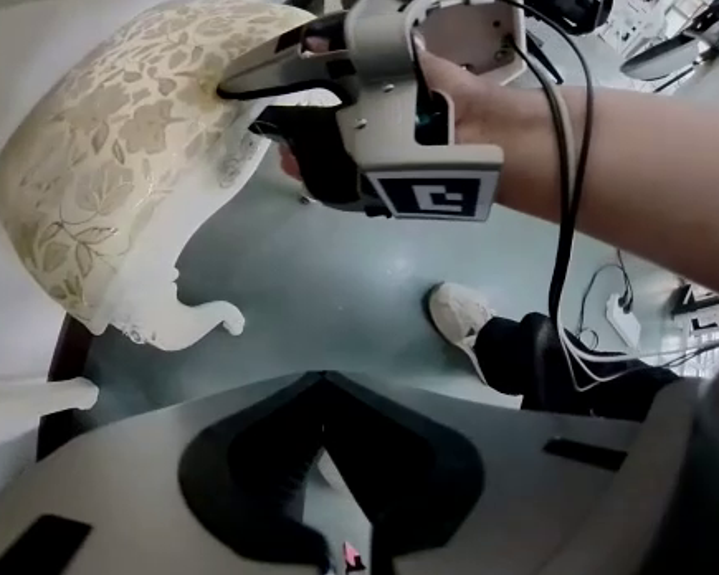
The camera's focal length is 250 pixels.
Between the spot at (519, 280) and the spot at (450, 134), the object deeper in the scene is the spot at (519, 280).
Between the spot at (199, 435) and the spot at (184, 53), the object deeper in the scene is the spot at (184, 53).
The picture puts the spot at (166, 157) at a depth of 11.6 cm.
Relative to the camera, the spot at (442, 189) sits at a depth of 10.4 cm.
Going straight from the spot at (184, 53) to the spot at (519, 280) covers 91.0 cm.
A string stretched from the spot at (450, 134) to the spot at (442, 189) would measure 2.4 cm.
